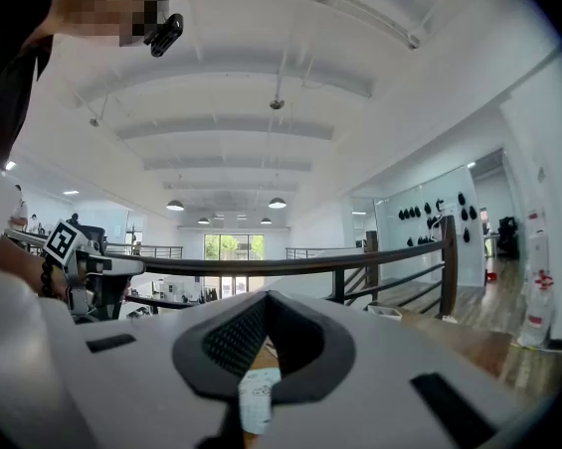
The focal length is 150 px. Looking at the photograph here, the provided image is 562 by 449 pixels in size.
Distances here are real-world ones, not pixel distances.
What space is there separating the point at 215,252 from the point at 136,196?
12.524 ft

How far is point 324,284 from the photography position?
237.6cm

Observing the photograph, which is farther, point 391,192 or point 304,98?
point 391,192

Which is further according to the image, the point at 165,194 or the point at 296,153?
the point at 165,194

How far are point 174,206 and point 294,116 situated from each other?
3.886 meters

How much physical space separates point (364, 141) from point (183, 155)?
4662mm

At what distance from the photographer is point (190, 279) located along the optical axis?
5904 millimetres

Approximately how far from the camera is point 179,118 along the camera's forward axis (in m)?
2.395

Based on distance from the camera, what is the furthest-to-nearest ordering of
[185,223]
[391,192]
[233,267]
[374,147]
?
1. [185,223]
2. [391,192]
3. [374,147]
4. [233,267]

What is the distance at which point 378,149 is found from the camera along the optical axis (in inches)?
83.04

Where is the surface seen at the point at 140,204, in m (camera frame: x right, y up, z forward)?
(-4.928, 0.667, 3.955)

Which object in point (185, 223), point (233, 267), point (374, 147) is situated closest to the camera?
point (233, 267)

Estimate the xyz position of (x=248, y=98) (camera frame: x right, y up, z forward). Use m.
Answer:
(-0.578, 2.371, 2.233)

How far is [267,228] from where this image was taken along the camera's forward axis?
6816mm

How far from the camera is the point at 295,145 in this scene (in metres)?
3.715

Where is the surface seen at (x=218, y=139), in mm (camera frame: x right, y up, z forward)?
(-1561, 2153, 3234)

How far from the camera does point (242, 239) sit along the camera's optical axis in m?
6.444

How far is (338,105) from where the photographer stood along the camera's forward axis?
240.5 centimetres

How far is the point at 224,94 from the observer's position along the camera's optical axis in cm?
205.5

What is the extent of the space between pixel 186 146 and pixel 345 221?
4.659 meters

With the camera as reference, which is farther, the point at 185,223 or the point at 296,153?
the point at 185,223

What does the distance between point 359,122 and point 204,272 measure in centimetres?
343.0

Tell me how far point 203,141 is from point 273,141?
5.982ft
